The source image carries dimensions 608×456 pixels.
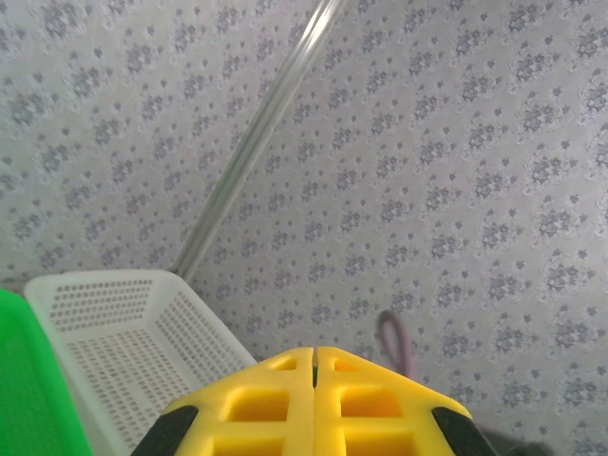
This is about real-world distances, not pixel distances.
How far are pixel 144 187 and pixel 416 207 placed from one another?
20.81 inches

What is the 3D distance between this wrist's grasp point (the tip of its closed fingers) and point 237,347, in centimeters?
57.0

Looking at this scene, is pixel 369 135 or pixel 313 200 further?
pixel 313 200

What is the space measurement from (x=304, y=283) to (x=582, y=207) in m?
0.511

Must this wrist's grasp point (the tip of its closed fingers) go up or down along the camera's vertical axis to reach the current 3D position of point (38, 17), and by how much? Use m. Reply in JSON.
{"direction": "up", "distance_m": 0.300}

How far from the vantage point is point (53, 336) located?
0.447 m

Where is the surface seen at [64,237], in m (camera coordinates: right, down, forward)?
(-0.442, 0.015, 0.667)

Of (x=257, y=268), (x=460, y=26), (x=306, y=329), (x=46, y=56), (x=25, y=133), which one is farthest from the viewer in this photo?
(x=257, y=268)

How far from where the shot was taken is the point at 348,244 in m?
0.754

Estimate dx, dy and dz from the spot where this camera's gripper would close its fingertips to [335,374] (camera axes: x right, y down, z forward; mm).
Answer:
(4, -6, -18)

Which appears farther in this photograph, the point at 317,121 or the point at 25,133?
the point at 317,121

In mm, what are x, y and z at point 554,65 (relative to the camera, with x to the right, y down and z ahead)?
(396, -264, 594)

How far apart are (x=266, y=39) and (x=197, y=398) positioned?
0.790 meters

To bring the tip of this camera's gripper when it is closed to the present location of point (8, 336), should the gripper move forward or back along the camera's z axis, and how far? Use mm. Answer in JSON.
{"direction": "forward", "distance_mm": 365}

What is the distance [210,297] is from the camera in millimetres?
922

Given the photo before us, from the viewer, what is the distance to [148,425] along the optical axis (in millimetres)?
523

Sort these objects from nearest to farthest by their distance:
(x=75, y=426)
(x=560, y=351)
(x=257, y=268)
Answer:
(x=75, y=426)
(x=560, y=351)
(x=257, y=268)

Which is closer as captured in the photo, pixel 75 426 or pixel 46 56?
pixel 75 426

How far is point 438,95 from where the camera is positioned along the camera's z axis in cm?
68.0

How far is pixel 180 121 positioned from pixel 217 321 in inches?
14.97

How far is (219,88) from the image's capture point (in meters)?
0.730

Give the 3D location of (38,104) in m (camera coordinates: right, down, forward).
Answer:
(-0.378, -0.174, 0.516)

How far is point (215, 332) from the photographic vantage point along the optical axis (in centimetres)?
64.7

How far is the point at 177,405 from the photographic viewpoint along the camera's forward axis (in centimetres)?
6.4

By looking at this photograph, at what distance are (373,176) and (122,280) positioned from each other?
0.495 metres

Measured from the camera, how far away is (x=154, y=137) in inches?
26.92

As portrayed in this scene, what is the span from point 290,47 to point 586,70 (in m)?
0.544
